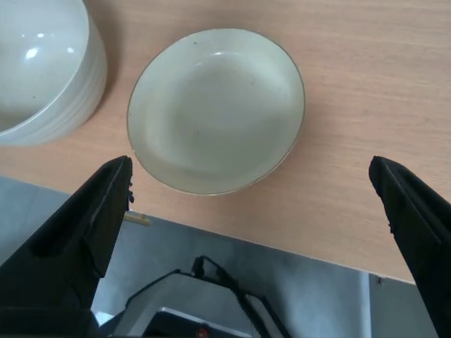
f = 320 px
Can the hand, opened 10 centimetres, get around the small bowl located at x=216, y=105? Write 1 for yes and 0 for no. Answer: 0
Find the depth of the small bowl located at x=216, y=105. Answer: 28 centimetres
